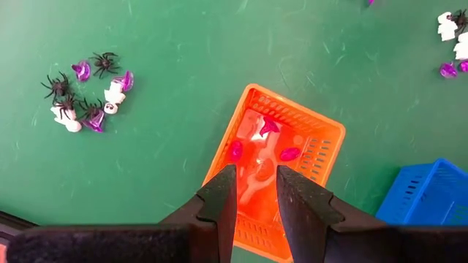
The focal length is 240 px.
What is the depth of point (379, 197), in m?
0.308
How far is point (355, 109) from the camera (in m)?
0.305
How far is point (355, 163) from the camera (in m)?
0.305
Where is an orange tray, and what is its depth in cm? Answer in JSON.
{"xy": [311, 132], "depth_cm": 28.0}
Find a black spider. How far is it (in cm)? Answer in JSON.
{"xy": [104, 62], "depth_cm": 26.8}
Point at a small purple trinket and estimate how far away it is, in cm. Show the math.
Location: (82, 69)
Edges: (79, 62), (87, 79)
Size in the image = sqrt((87 - 79)**2 + (79 - 62)**2) = 19 px
Physical size ~ 2.1 cm
Depth = focal length * physical size / size in the image = 240 * 2.1 / 19 = 26.5 cm
